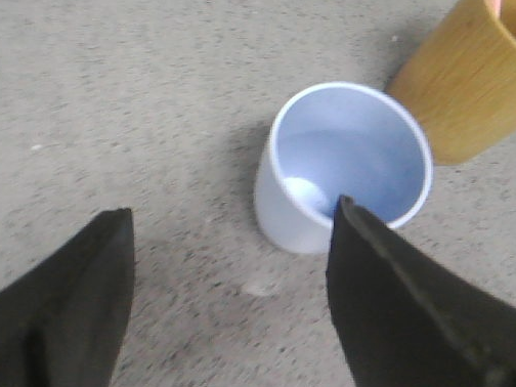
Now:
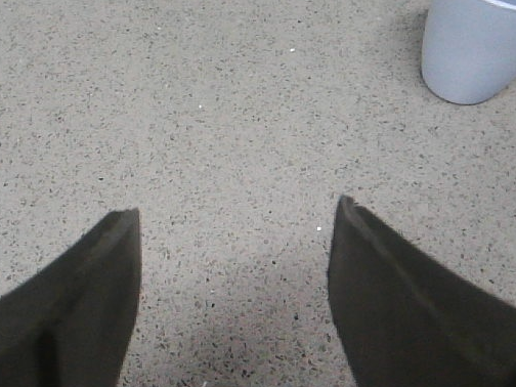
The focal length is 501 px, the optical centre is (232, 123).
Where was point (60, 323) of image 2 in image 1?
on the gripper
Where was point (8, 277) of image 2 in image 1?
out of view
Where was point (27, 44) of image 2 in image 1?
out of view
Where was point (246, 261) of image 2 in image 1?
out of view
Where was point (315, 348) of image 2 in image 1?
out of view
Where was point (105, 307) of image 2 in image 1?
on the gripper
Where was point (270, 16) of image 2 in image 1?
[75, 140]
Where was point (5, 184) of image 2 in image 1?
out of view
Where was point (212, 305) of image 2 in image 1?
out of view
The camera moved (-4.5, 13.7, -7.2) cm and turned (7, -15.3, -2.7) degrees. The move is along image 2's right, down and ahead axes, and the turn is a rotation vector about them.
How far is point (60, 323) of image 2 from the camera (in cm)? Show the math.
Same point in image 1: it moves with the camera, so can't triangulate
Depth by eye ≈ 7.4 cm
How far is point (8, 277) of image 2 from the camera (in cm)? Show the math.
Same point in image 1: out of view, so can't triangulate
Depth by eye ≈ 30.8 cm
